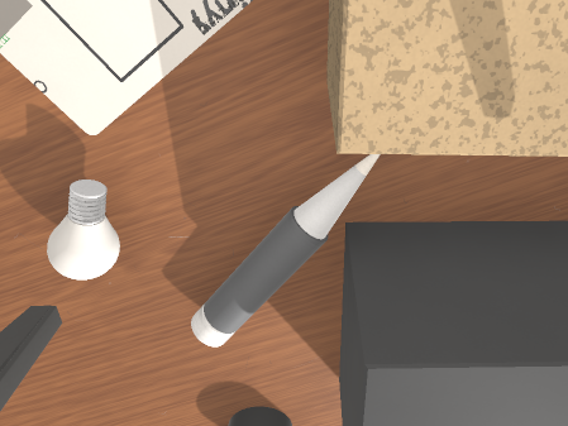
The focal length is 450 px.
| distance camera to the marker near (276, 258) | 0.166m |
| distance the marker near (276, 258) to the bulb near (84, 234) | 0.068m |
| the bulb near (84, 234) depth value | 0.162m |
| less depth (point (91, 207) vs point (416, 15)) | point (416, 15) |
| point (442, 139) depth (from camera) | 0.091m |
